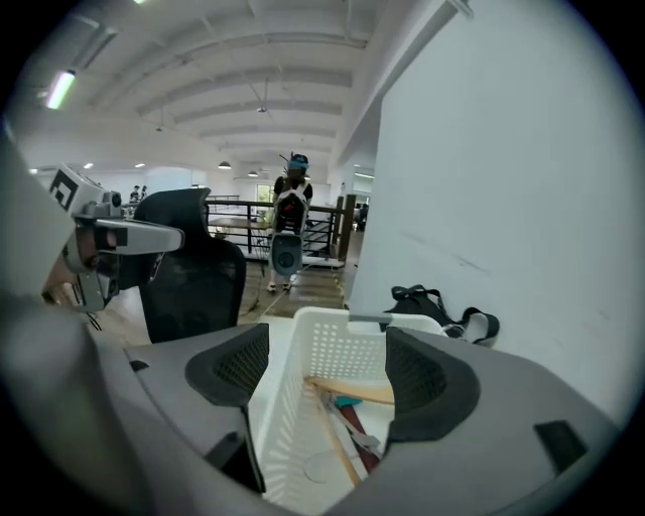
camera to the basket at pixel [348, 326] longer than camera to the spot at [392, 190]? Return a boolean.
false

